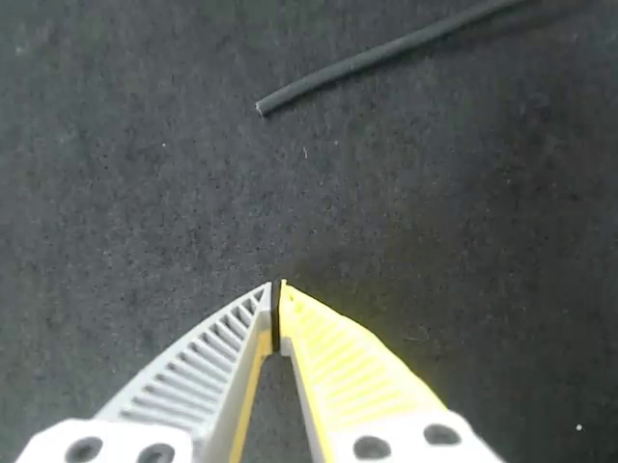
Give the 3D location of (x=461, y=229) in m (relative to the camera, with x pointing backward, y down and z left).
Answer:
(-0.133, 0.001, -0.049)

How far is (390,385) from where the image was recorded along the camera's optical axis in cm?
8.6

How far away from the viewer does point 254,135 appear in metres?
0.14

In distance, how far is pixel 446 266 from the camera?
13.3cm

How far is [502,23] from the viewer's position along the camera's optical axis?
138mm

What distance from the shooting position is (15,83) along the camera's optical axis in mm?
149

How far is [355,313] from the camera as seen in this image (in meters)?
0.13

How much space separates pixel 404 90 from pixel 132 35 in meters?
0.09

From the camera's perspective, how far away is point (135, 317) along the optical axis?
0.455 feet

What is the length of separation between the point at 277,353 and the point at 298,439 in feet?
0.08

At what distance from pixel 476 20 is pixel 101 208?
0.13m

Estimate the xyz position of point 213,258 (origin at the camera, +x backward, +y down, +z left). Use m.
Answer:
(-0.138, 0.010, 0.027)

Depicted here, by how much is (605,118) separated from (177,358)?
0.14 meters

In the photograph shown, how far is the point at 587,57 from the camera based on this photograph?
0.444 feet

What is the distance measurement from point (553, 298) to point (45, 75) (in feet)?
0.58

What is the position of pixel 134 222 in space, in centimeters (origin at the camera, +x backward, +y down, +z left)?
(-14.1, -0.2, 5.3)

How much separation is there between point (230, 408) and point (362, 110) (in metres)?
0.10

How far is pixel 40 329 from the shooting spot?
14.0 cm
